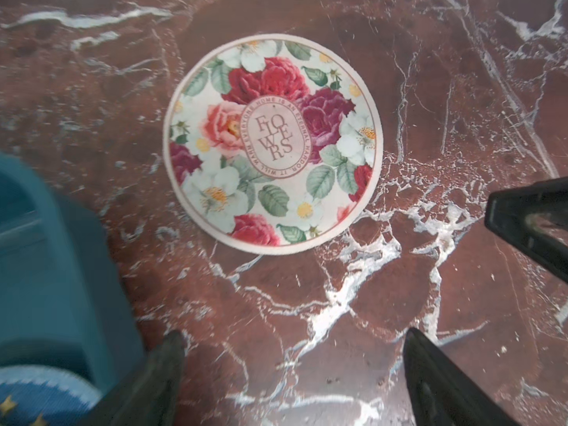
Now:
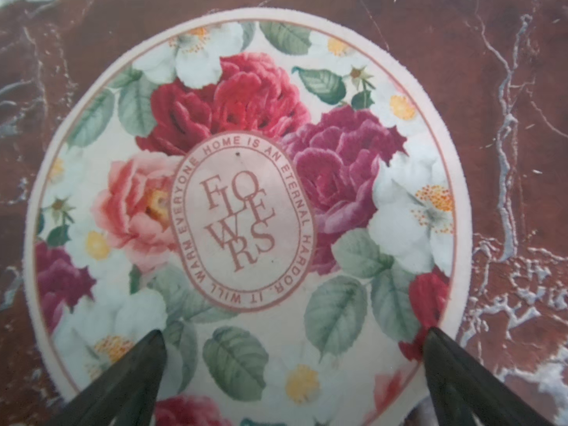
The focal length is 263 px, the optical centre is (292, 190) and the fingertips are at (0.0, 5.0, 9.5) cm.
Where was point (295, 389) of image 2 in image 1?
[301, 212]
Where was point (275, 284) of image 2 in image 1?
[292, 167]
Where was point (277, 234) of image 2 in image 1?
[293, 145]
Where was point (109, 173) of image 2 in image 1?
[207, 110]
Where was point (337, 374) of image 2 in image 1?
[320, 206]
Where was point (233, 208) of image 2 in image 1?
[272, 131]
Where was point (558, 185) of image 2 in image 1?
[423, 132]
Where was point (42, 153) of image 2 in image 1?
[168, 97]
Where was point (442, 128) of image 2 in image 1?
[372, 102]
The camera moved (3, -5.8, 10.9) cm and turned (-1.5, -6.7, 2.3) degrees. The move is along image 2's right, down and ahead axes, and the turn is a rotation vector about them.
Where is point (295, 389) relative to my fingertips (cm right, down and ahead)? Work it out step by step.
Match in image 1: (301, 212)
Lens distortion: small
Corrected for the turn = (301, 212) rotated by (1.5, 6.7, -2.3) degrees = (333, 204)
Parallax in y = 204 − 389 = -185 px
Pixels from centre = 204 − 190 = 14 px
Depth = (focal length × move down − pixels from centre × move ahead) / parallax = (263 × (-5.8) − 14 × 10.9) / (-185) = (-1525.4 − 152.6) / (-185) = -1678 / (-185) = 9.1 cm
Right of the camera ≈ 0.1 cm
Down from the camera ≈ 6.5 cm
Offset = (right, down, depth) − fingertips = (0.1, 6.5, 9.1) − (0.0, 5.0, 9.5) = (0.1, 1.5, -0.4) cm
If I closed now, would that point be between the fingertips? maybe
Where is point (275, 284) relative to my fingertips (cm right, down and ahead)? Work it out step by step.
Match in image 1: (292, 167)
Lens distortion: small
Corrected for the turn = (292, 167) rotated by (1.5, 6.7, -2.3) degrees = (322, 159)
Parallax in y = 159 − 284 = -125 px
Pixels from centre = 159 − 190 = -31 px
Depth = (focal length × move down − pixels from centre × move ahead) / parallax = (263 × (-5.8) − (-31) × 10.9) / (-125) = (-1525.4 − (-337.9)) / (-125) = -1187.5 / (-125) = 9.5 cm
Right of the camera ≈ -0.6 cm
Down from the camera ≈ 3.2 cm
Offset = (right, down, depth) − fingertips = (-0.6, 3.2, 9.5) − (0.0, 5.0, 9.5) = (-0.6, -1.8, 0.0) cm
If I closed now, would that point be between the fingertips? maybe
